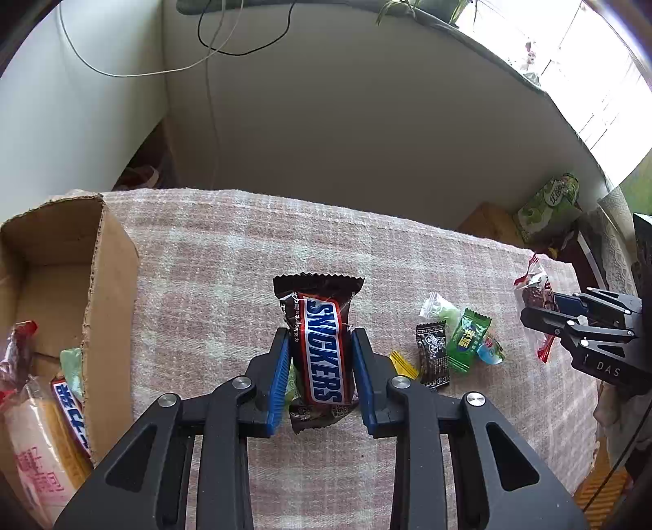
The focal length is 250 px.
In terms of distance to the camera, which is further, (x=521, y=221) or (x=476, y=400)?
(x=521, y=221)

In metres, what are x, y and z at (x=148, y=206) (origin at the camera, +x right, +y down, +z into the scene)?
(-0.144, -0.054, 0.168)

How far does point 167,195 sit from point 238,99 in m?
0.38

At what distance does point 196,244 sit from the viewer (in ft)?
0.54

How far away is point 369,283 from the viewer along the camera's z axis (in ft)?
0.60

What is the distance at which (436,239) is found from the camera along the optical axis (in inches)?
8.58

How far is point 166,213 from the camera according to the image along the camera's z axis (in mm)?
169

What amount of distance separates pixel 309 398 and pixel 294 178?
607 mm

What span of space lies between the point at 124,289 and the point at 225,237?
8.2cm

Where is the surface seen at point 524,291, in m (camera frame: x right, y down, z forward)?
(0.164, 0.017, 0.152)

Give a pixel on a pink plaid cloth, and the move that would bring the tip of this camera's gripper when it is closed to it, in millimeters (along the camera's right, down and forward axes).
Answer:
(203, 285), offset (-78, -25, 24)

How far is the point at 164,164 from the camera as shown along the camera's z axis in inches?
20.90

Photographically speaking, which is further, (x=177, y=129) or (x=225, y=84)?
(x=177, y=129)

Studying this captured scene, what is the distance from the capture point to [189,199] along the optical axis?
0.594ft

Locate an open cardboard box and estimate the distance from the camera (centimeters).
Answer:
(109, 261), 9.8 centimeters

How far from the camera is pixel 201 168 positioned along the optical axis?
0.58 m

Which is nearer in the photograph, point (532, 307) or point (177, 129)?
point (532, 307)

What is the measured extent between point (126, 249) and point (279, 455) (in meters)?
0.16

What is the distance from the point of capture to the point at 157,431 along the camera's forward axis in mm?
49
